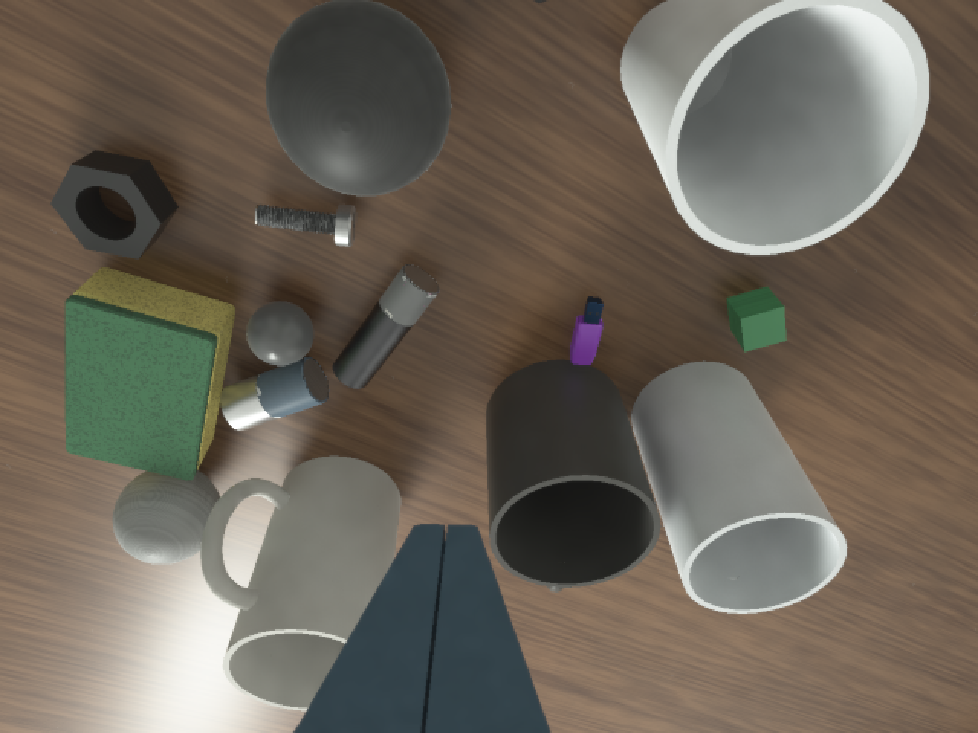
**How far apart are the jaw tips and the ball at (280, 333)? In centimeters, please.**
20.3

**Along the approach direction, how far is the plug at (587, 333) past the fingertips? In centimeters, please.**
19.6

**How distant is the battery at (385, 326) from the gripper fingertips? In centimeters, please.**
19.6

